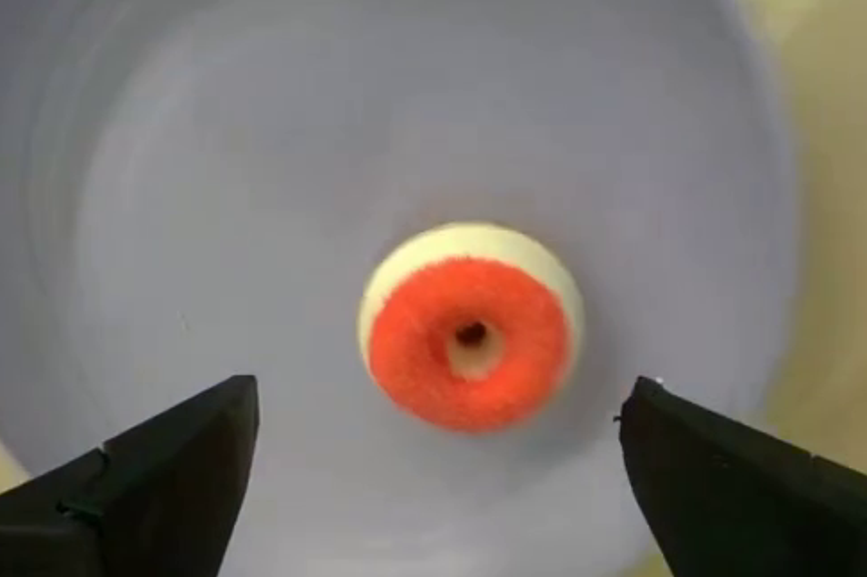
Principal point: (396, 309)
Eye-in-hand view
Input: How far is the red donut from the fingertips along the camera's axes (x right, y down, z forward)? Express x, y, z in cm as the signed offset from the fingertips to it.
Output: (0.6, -1.4, 1.4)
